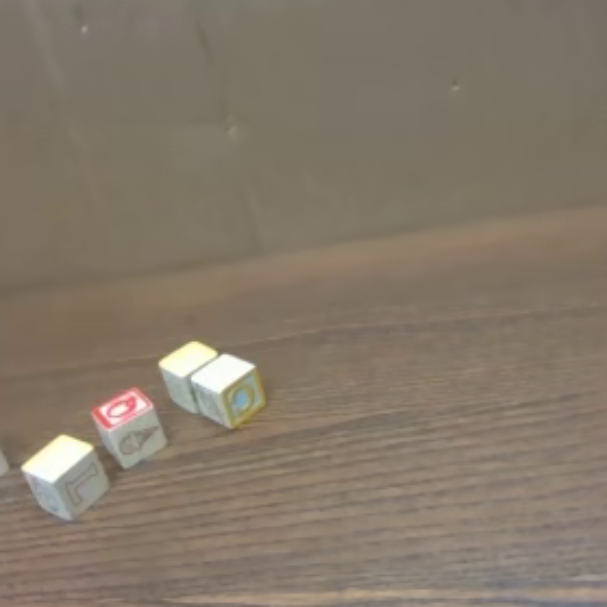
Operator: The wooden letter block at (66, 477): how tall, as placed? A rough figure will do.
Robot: Roughly 3 centimetres.
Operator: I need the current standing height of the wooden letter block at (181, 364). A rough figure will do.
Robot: Roughly 3 centimetres.
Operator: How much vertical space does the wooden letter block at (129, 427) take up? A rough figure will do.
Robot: Roughly 3 centimetres.
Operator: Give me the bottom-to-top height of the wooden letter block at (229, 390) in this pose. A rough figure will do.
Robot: Roughly 3 centimetres.
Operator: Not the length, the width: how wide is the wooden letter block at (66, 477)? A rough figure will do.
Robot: Roughly 4 centimetres.
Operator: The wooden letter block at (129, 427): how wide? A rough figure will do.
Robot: Roughly 3 centimetres.
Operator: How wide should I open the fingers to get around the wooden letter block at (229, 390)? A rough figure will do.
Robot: Roughly 4 centimetres.
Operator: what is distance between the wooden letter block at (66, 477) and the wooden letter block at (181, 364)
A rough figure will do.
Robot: Roughly 10 centimetres.
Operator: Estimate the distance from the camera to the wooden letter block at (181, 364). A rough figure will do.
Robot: Roughly 45 centimetres.
